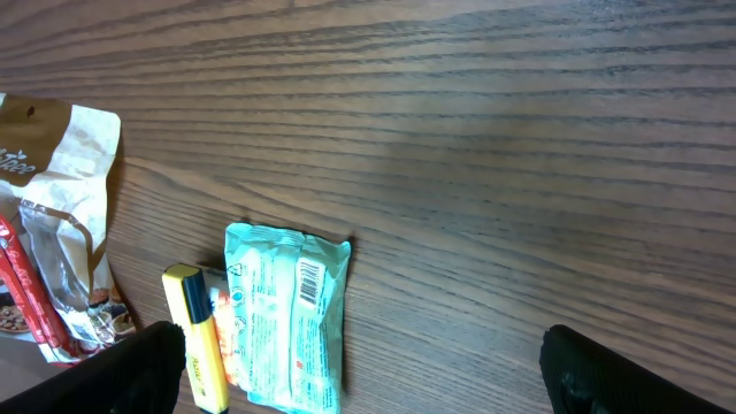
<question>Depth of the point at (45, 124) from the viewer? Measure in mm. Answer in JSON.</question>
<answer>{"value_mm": 261}</answer>
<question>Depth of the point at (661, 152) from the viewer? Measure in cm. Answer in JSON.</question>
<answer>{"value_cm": 15.2}</answer>
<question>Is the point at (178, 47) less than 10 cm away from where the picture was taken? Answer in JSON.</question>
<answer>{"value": false}</answer>
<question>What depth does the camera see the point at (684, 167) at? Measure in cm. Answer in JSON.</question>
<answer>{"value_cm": 15.1}</answer>
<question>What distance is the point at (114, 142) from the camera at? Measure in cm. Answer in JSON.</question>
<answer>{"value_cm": 25.1}</answer>
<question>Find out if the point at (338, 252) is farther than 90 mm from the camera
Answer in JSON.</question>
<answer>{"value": true}</answer>
